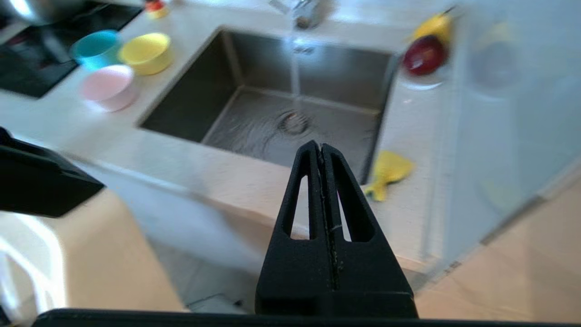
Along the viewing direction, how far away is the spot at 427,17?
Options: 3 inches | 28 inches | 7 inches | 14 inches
28 inches
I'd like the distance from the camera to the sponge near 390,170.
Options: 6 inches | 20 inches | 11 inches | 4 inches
20 inches
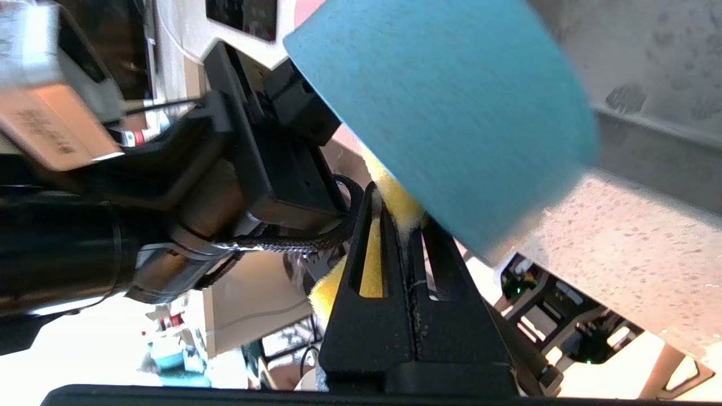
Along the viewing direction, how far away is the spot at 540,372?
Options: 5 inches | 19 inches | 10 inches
19 inches
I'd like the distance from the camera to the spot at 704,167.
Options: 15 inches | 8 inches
15 inches
